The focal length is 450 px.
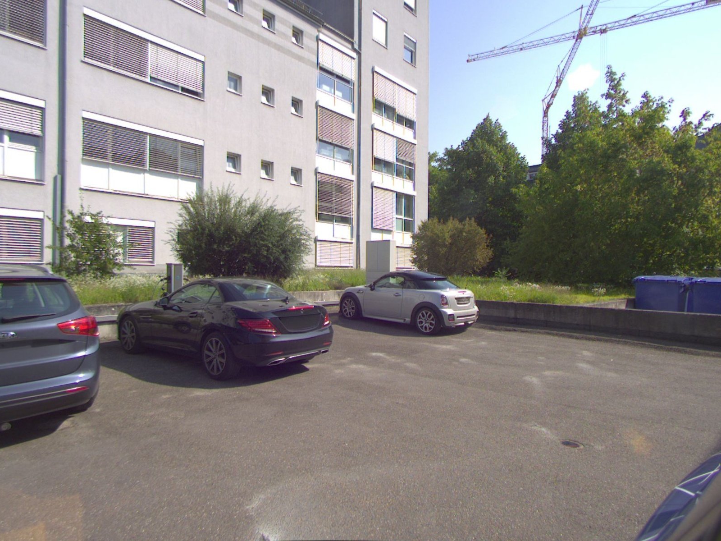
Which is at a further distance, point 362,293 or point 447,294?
point 362,293

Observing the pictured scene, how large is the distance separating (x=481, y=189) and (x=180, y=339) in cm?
3666

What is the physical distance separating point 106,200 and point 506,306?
12220mm

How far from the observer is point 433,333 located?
10.1 metres

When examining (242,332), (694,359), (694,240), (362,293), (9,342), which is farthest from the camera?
(694,240)

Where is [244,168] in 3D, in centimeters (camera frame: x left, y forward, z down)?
(468, 1766, -393)

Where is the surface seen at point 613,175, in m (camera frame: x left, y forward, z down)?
(-9.48, 17.49, -3.45)

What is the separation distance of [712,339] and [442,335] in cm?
488

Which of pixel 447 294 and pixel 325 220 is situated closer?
pixel 447 294

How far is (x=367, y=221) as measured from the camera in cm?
2394

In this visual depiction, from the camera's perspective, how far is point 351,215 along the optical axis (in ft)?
75.3

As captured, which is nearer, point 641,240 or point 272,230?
point 272,230

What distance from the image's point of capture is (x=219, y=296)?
6284 mm

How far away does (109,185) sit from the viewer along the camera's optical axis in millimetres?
13775

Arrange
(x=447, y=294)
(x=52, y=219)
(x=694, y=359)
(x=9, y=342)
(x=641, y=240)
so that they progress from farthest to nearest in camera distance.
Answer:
(x=641, y=240), (x=52, y=219), (x=447, y=294), (x=694, y=359), (x=9, y=342)

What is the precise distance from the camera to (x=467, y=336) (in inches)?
388

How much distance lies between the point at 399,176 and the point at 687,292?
1611 centimetres

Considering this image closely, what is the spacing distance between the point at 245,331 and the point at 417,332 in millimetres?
5362

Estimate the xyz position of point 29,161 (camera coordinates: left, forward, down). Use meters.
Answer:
(9.39, 12.07, -2.97)

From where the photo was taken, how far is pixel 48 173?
1231 centimetres

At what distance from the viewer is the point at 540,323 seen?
11.0 meters

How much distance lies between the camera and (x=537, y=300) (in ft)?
36.7

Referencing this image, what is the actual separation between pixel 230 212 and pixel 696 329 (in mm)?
10661
